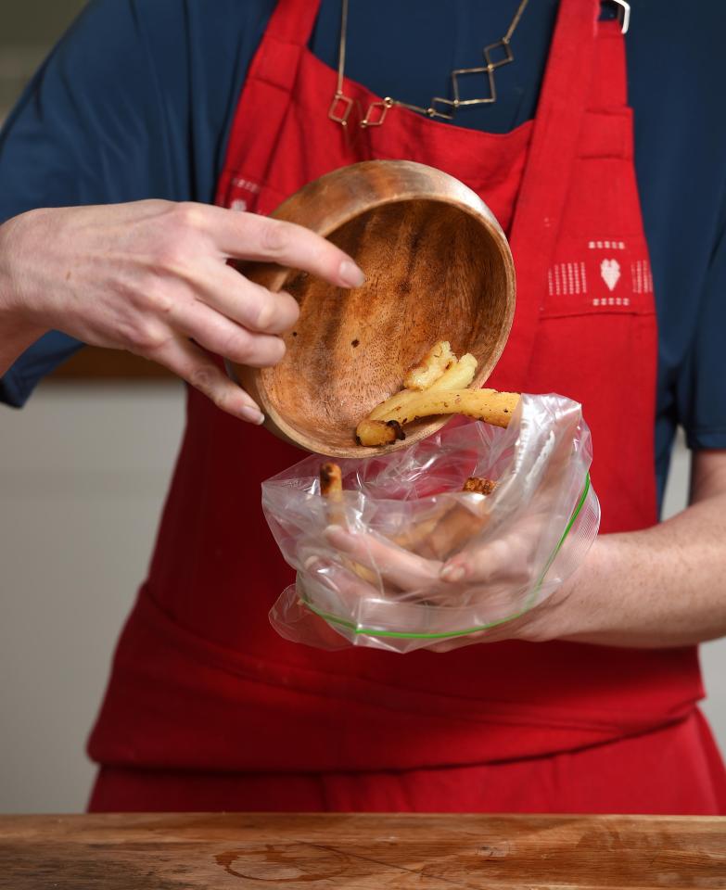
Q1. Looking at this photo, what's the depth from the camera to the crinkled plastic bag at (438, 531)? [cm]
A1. 80.6 centimeters

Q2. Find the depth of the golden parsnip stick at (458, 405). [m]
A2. 0.818 meters

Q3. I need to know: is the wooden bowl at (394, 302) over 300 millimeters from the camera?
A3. Yes

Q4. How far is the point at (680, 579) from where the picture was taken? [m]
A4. 0.925 meters

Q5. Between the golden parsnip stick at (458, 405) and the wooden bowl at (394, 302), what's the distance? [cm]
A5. 8.2 centimeters

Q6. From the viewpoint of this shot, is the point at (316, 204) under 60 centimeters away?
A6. No

